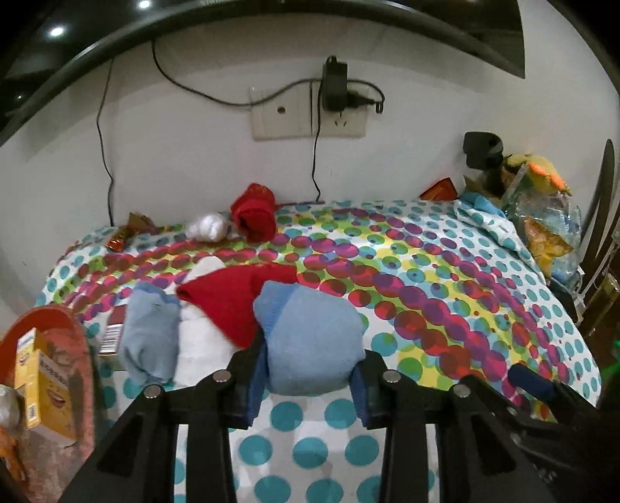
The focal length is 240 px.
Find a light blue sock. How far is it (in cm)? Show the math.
Position in the image: (313, 331)
Opposite edges: (266, 342), (363, 325)
Span in pixels = √((363 - 266)² + (342 - 325)²) = 98 px
True span ≈ 4.3 cm
Depth = focal length · true span / span in pixels = 240 · 4.3 / 98 = 10.5 cm
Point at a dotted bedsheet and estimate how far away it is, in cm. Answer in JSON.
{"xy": [448, 304], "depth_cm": 22.0}
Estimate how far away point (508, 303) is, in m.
0.210
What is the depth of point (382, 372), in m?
0.081
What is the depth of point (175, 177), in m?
0.319
